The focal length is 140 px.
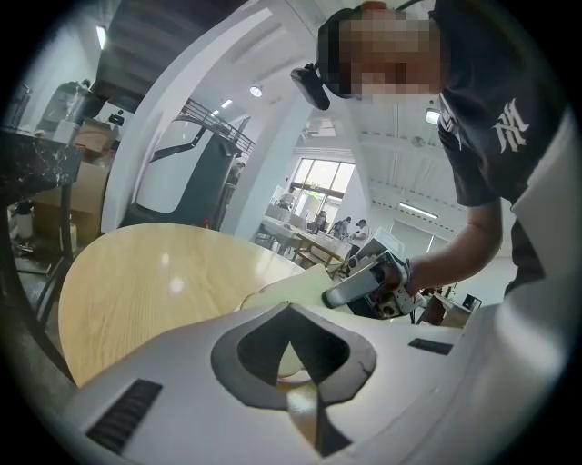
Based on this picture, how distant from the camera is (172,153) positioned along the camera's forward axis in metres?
0.739

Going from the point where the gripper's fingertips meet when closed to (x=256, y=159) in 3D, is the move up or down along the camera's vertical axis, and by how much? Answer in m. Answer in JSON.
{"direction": "up", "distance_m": 0.601}

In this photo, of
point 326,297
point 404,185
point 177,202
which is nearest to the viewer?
point 326,297

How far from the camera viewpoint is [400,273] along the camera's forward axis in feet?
0.548

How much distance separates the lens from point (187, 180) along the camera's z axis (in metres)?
0.889

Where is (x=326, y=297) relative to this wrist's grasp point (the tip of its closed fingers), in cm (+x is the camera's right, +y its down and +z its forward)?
(3.8, 3.0, 5.4)

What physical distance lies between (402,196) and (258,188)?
11.946 feet

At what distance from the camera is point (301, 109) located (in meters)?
0.891

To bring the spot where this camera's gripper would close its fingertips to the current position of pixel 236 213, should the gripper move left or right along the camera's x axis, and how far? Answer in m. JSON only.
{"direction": "left", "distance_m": 0.404}

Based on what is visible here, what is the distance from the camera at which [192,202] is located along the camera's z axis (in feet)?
3.206

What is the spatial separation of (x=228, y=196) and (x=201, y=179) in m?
0.315

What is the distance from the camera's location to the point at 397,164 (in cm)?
216.6

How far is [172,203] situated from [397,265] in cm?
132.0

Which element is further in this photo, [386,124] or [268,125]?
[386,124]

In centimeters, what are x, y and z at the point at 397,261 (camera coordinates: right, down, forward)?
(16.5, 4.4, 17.9)

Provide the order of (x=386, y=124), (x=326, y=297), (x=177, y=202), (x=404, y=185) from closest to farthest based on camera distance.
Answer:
(x=326, y=297), (x=177, y=202), (x=386, y=124), (x=404, y=185)

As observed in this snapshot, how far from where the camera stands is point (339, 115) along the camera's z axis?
150.6 cm

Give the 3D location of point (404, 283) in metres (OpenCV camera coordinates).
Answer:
(0.173, 0.079, 0.168)

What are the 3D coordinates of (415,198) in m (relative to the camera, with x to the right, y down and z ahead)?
(3.078, -0.851, 2.675)

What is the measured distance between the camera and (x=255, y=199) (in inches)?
38.20

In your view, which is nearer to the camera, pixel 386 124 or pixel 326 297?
pixel 326 297

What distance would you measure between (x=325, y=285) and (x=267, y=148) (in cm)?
100.4

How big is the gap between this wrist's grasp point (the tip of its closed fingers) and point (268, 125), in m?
1.243

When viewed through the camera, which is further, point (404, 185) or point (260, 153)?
point (404, 185)

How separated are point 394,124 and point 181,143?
2.541 m

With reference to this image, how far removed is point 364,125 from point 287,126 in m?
1.709

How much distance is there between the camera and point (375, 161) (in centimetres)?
244.9
